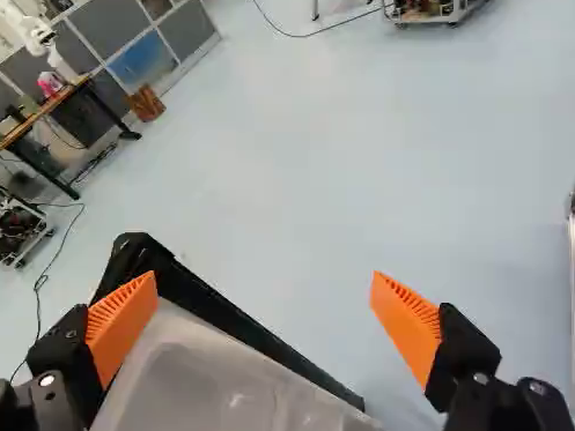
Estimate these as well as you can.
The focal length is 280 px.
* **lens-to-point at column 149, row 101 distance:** 2.86 meters
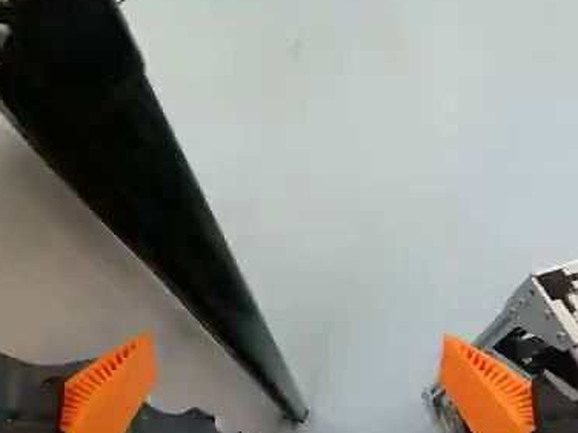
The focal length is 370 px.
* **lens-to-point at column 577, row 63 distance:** 1.35 meters
